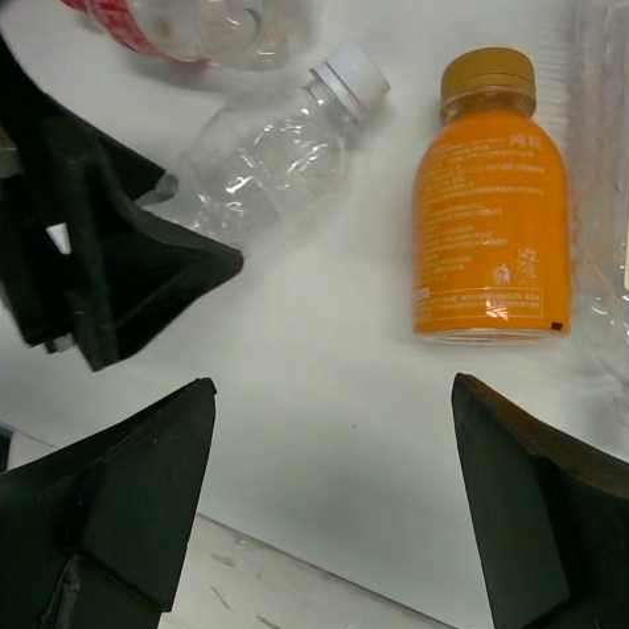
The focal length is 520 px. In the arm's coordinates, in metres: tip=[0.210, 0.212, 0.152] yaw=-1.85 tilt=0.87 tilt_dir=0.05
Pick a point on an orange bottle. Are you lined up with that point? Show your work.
Orange bottle: at (490, 192)
Going straight down, the gripper lands at: (434, 340)
Gap right in the image: about 0.036 m
Gap up in the image: about 0.062 m
Image right, in the arm's axes = (cos(yaw), sin(yaw)) = (cos(-1.85), sin(-1.85)) = (-0.276, -0.961)
Image up, in the arm's axes = (-sin(yaw), cos(yaw)) = (0.961, -0.276)
Move = gap right * image right + gap up * image up = 0.036 * (-0.276, -0.961) + 0.062 * (0.961, -0.276) = (0.050, -0.052) m
New position = tip + move = (0.210, 0.212) + (0.050, -0.052) = (0.260, 0.160) m
Length of the move = sqrt(0.050^2 + (-0.052)^2) = 0.072 m
Lined up (within 0.02 m)? 0.072 >= 0.02, so no
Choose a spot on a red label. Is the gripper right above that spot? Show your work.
Red label: at (127, 32)
Going straight down, the gripper lands at: (434, 340)
Gap right in the image: about -0.140 m
Gap up in the image: about 0.157 m
Image right, in the arm's axes = (cos(yaw), sin(yaw)) = (cos(-1.85), sin(-1.85)) = (-0.276, -0.961)
Image up, in the arm's axes = (-sin(yaw), cos(yaw)) = (0.961, -0.276)
Move = gap right * image right + gap up * image up = -0.140 * (-0.276, -0.961) + 0.157 * (0.961, -0.276) = (0.190, 0.091) m
New position = tip + move = (0.210, 0.212) + (0.190, 0.091) = (0.400, 0.303) m
Length of the move = sqrt(0.190^2 + 0.091^2) = 0.211 m
Lined up (within 0.02 m)? 0.211 >= 0.02, so no
